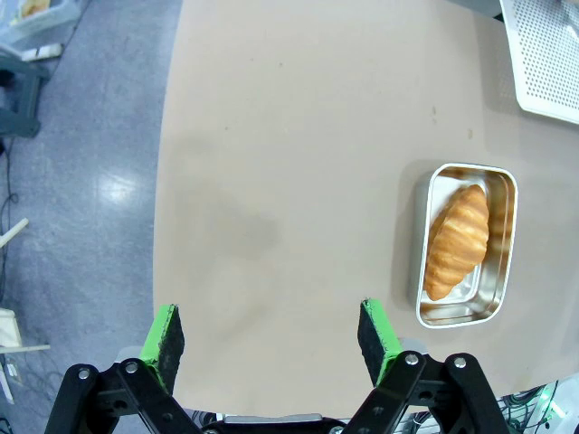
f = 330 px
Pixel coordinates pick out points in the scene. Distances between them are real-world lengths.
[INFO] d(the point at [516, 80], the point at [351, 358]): 0.44m
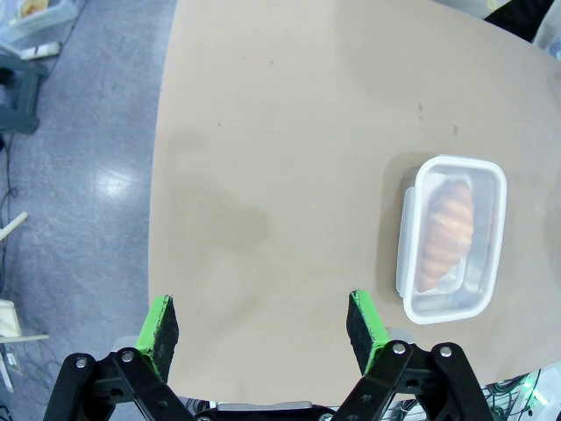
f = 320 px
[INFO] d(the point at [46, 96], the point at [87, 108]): 0.28m
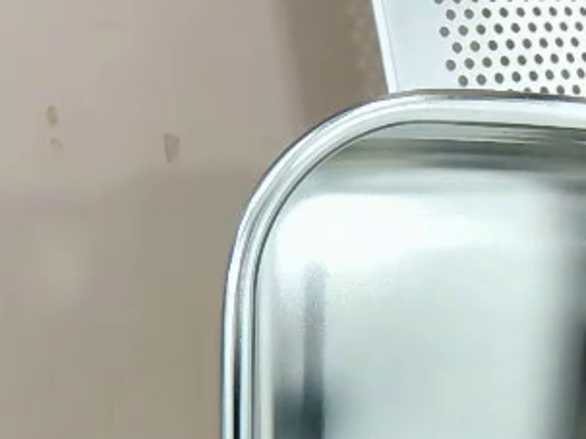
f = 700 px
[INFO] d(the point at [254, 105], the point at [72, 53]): 0.09m
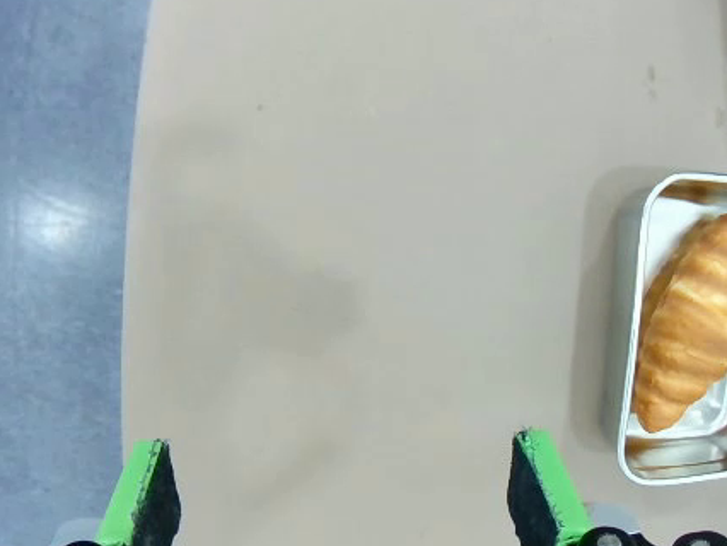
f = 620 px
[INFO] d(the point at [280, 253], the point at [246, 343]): 0.06m
